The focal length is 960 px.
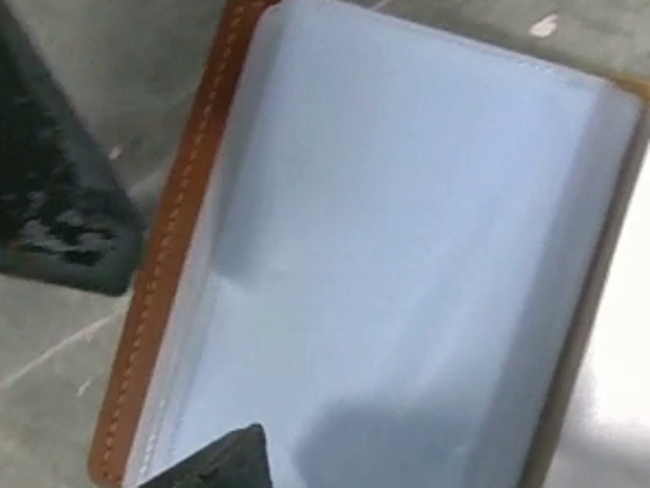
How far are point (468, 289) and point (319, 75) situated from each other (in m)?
0.044

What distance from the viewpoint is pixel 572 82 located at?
0.155m

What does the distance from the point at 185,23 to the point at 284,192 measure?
63 millimetres

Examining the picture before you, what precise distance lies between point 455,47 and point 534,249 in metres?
0.036

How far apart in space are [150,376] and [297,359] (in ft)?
0.138

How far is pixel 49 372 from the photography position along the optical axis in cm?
21.6

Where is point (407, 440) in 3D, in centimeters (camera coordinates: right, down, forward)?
(1.4, 3.2, 15.5)

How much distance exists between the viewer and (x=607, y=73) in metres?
0.169

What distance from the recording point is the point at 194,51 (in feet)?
0.689

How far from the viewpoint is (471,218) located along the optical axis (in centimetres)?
15.5

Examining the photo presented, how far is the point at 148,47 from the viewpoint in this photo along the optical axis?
216 mm

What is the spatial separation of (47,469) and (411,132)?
0.369ft

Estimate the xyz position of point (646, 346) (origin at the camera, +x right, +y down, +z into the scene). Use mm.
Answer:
(55, 17, 156)

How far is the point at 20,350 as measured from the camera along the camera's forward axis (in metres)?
0.221

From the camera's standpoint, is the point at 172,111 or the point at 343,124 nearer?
the point at 343,124

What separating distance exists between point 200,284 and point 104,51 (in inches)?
2.87

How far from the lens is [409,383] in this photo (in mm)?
155

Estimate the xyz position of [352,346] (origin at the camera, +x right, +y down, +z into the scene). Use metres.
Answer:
(0.005, 0.017, 0.159)

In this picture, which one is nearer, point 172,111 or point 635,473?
point 635,473

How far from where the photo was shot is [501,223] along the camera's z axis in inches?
6.05
